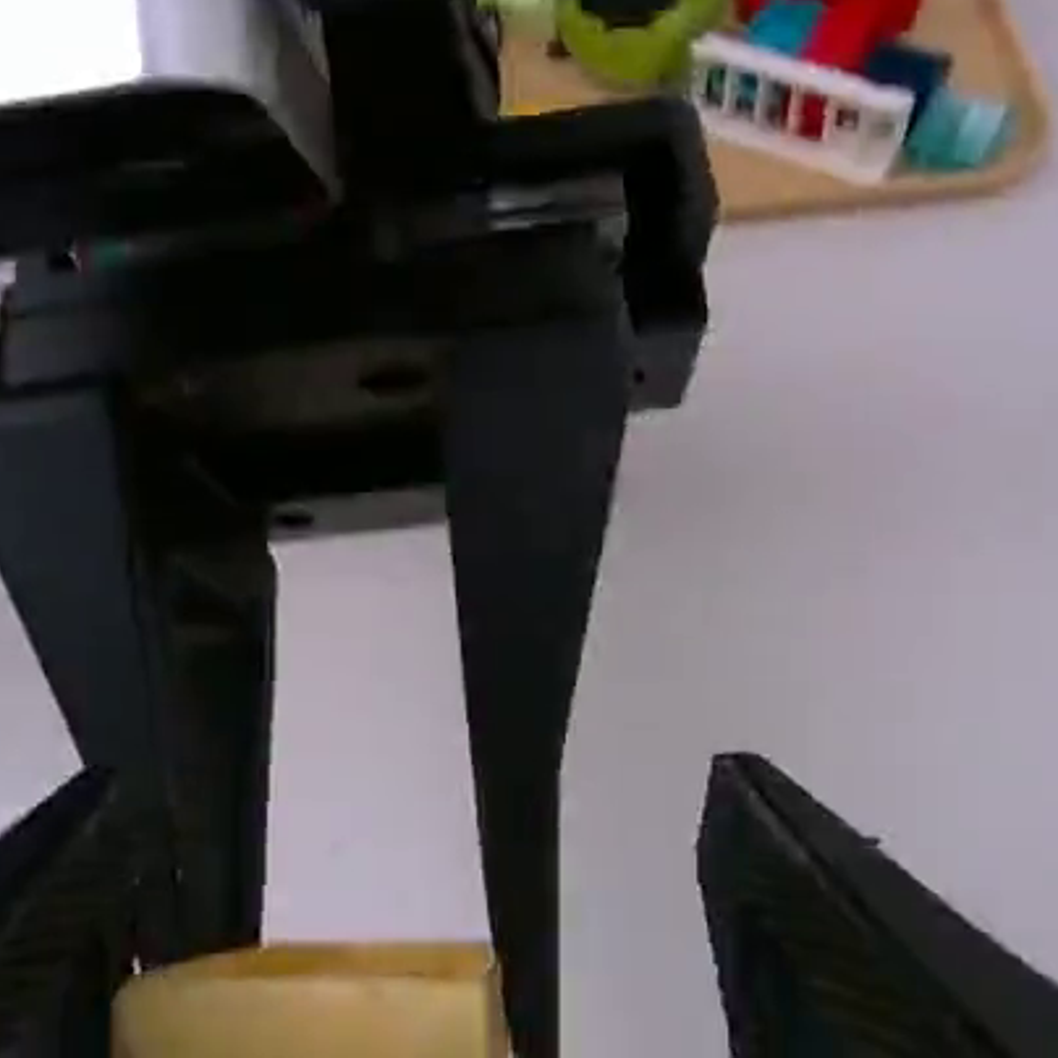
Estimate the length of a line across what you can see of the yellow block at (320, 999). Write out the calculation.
True size ≈ 3.3 cm
Opposite edges: (116, 999), (501, 999)
Size in the image = 501 - 116 = 385 px
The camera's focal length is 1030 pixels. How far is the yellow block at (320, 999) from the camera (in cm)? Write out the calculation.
Depth = focal length · true size / size in the image = 1030 · 3.3 / 385 = 8.8 cm
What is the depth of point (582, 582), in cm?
10.6
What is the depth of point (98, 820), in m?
0.084
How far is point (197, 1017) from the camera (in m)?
0.085
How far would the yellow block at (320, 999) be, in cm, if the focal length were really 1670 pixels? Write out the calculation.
Depth = focal length · true size / size in the image = 1670 · 3.3 / 385 = 14.3 cm
